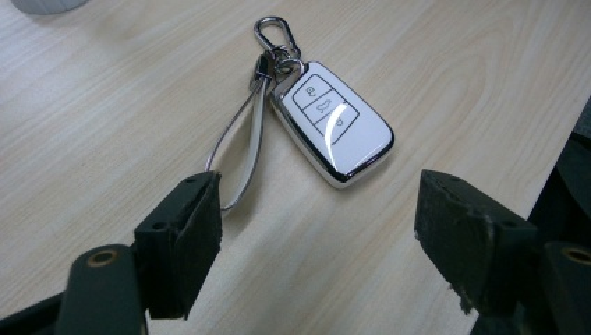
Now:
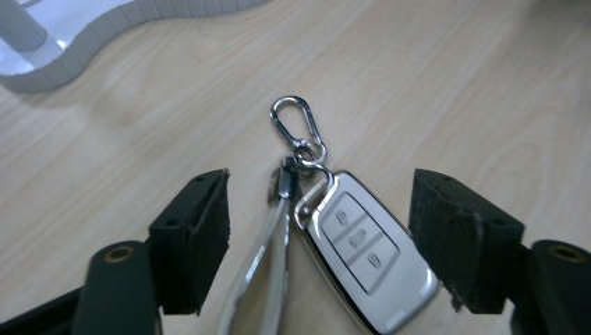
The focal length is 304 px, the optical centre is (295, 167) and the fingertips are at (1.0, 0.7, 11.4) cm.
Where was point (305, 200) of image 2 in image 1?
[282, 85]
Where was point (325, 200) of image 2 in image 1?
[298, 81]
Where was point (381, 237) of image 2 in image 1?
[344, 105]
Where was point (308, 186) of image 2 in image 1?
[285, 77]
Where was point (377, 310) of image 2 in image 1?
[338, 154]
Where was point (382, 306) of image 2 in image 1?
[343, 152]
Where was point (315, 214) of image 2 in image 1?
[289, 91]
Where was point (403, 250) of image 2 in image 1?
[362, 113]
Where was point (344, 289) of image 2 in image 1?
[310, 141]
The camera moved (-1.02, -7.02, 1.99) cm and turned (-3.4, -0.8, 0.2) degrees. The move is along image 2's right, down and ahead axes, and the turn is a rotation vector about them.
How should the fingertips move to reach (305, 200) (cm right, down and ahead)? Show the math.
Match in image 1: (282, 85)
Lens distortion: small
With the camera's turn undone = (282, 85) rotated by (3.4, 0.8, -0.2) degrees = (286, 65)
Parallax in y = 65 - 200 = -135 px
Pixels from centre = 65 - 167 = -102 px
Depth = (focal length * move down - pixels from centre * move ahead) / parallax = (304 * (-7.02) - (-102) * 1.99) / (-135) = (-2134.08 - (-202.98)) / (-135) = -1931.1 / (-135) = 14.3 cm
Right of the camera = (x - centre x) * depth / focal length = (305 - 295) * 14.3 / 304 = 0.5 cm
Down from the camera = (y - centre y) * depth / focal length = (200 - 167) * 14.3 / 304 = 1.6 cm
From the fingertips = (right, down, depth) - fingertips = (0.5, 1.6, 14.3) - (1.0, 0.7, 11.4) = (-0.5, 0.9, 2.9) cm
If I closed now, would that point be between the fingertips? no
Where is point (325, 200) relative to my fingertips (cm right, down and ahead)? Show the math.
Match in image 1: (298, 81)
Lens distortion: small
With the camera's turn undone = (298, 81) rotated by (3.4, 0.8, -0.2) degrees = (302, 61)
Parallax in y = 61 - 200 = -139 px
Pixels from centre = 61 - 167 = -106 px
Depth = (focal length * move down - pixels from centre * move ahead) / parallax = (304 * (-7.02) - (-106) * 1.99) / (-139) = (-2134.08 - (-210.94)) / (-139) = -1923.14 / (-139) = 13.8 cm
Right of the camera = (x - centre x) * depth / focal length = (325 - 295) * 13.8 / 304 = 1.4 cm
Down from the camera = (y - centre y) * depth / focal length = (200 - 167) * 13.8 / 304 = 1.5 cm
From the fingertips = (right, down, depth) - fingertips = (1.4, 1.5, 13.8) - (1.0, 0.7, 11.4) = (0.4, 0.8, 2.4) cm
If I closed now, would that point be between the fingertips? no
